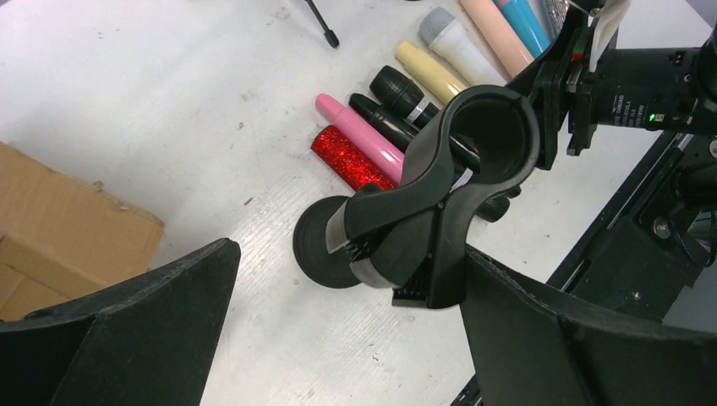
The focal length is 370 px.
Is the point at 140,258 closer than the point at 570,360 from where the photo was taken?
No

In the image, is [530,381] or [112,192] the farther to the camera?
[112,192]

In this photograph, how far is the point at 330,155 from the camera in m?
0.42

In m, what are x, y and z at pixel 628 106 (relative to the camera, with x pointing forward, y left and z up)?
(0.264, -0.199, 0.074)

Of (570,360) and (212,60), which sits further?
(212,60)

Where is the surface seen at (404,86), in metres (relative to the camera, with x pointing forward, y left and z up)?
(0.438, -0.058, 0.145)

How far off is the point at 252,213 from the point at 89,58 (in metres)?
0.26

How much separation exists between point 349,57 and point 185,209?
0.28 meters

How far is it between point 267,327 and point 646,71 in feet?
1.37

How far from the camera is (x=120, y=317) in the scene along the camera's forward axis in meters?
0.08

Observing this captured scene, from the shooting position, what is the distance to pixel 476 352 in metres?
0.12

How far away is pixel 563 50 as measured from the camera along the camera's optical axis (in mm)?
304

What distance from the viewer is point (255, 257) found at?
1.397ft

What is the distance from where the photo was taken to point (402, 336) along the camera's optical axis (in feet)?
1.45

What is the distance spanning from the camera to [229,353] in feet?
1.34

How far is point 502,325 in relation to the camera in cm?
9.8

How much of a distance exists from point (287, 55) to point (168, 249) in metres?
0.28

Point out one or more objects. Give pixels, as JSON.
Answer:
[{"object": "black clip", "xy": [478, 144]}]
